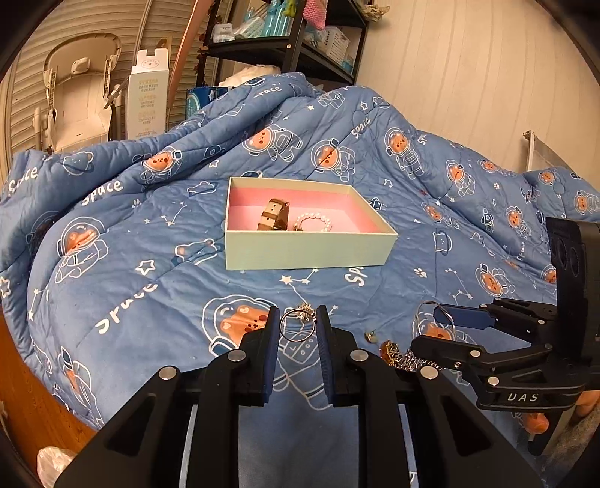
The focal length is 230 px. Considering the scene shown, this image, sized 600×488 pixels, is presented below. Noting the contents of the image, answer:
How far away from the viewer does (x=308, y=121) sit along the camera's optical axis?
1.345 feet

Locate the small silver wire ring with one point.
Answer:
[297, 325]

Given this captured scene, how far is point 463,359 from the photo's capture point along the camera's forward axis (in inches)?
3.98

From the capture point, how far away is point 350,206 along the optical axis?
1.232 feet

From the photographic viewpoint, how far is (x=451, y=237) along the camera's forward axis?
0.376 meters

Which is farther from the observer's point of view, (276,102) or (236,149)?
(276,102)

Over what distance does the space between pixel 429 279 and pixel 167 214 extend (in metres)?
0.381

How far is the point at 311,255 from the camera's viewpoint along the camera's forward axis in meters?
0.248

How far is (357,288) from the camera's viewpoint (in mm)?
246

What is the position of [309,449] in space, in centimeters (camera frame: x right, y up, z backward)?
(0.7, -12.4, -10.6)

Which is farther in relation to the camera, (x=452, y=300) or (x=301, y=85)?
(x=301, y=85)

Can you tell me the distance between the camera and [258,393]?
2.59 inches

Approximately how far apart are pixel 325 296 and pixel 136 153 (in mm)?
375

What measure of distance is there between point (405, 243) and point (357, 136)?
0.885ft

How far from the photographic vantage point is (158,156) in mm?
318

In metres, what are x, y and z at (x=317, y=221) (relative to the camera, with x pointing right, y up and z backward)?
(0.027, 0.049, -0.351)

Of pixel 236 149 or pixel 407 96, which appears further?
pixel 407 96

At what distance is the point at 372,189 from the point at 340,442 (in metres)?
0.478
